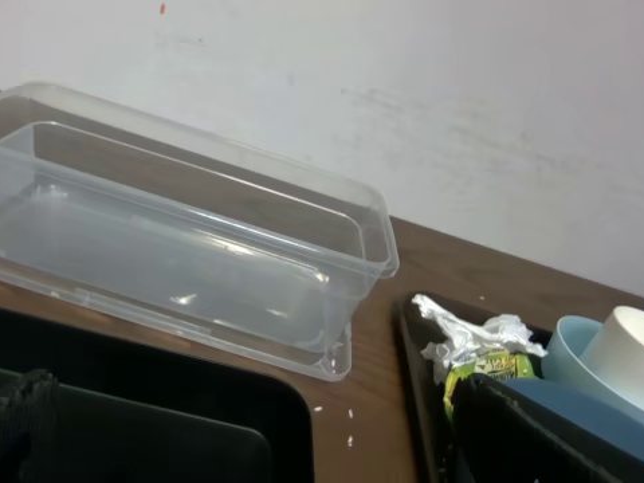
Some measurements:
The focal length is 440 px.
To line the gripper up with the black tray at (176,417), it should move 4.9 cm to the left and 14.0 cm down.
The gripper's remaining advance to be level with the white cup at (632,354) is 19.1 cm.
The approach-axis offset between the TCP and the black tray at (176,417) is 12.0 cm.
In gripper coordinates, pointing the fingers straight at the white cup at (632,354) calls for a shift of 28.9 cm to the right and 15.2 cm down.
